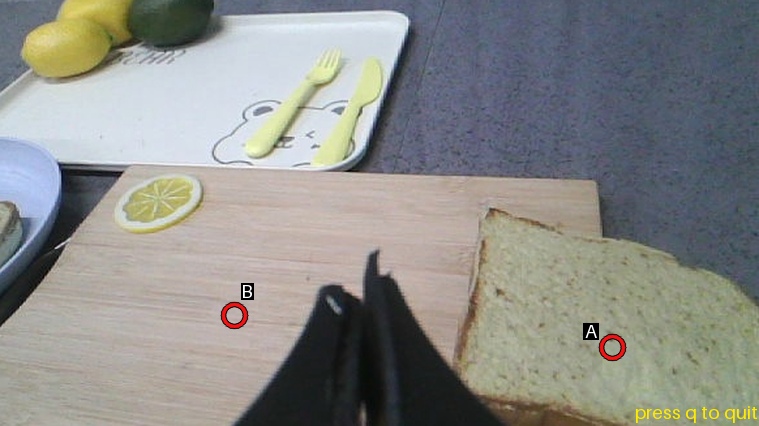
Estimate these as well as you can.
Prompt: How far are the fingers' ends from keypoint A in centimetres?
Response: Approx. 20.9 cm.

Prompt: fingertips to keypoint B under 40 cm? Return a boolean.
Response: True

